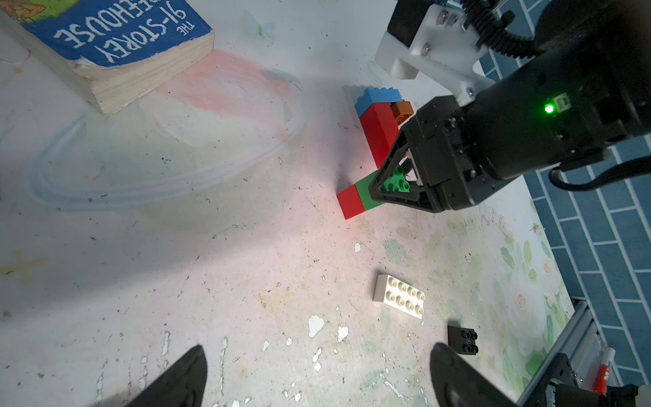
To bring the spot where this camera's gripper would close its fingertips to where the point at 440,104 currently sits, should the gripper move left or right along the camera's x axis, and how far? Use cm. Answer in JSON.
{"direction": "right", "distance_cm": 8.2}

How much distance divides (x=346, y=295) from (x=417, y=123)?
0.600 feet

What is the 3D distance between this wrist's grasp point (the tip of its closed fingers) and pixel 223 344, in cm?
14.4

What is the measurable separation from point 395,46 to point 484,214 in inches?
15.23

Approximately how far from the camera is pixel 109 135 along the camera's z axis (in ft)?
0.640

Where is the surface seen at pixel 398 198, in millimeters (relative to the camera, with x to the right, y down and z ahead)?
(74, -16, 210)

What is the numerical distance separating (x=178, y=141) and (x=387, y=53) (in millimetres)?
199

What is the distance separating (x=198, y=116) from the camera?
9.11 inches

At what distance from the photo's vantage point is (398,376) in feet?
0.898

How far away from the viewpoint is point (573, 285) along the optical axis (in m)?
0.569

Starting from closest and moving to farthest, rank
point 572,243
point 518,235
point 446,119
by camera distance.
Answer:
1. point 446,119
2. point 518,235
3. point 572,243

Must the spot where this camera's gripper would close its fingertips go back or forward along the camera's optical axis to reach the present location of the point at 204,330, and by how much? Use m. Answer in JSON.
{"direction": "forward", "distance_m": 0.101}

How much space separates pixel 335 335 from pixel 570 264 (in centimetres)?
69.0

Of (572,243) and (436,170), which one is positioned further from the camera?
(572,243)

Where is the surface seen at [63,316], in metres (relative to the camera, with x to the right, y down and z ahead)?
(-0.180, 0.065, 0.161)

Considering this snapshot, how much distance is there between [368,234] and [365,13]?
36.5 centimetres

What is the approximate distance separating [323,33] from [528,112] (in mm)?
314

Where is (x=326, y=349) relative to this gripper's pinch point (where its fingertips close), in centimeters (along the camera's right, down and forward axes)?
(0.9, 7.9, 14.5)

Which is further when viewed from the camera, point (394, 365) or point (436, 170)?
point (394, 365)

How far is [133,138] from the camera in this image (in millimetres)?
203

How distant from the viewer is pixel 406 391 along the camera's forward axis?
27.4cm

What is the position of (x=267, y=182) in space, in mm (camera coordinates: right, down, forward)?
(-56, -36, 250)

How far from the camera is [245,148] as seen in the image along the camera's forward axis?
9.73 inches

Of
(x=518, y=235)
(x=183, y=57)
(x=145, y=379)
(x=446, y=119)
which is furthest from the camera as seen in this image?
(x=518, y=235)

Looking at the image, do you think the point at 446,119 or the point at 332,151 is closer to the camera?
the point at 446,119

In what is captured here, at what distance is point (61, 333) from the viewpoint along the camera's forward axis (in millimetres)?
159

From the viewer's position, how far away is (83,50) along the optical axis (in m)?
0.168
